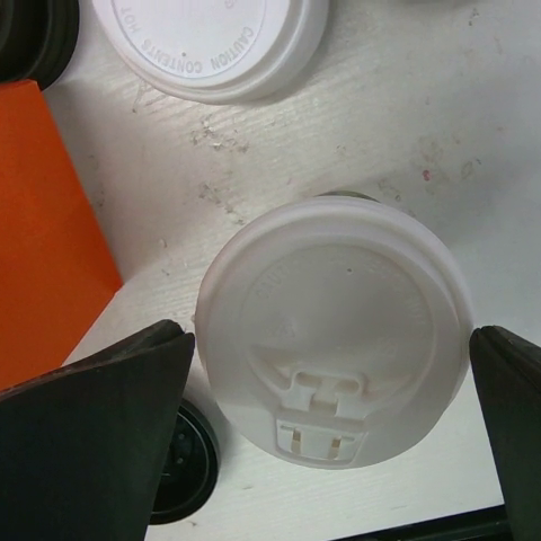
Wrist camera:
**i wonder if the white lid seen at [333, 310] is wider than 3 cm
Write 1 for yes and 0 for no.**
1

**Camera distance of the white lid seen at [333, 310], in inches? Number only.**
5.6

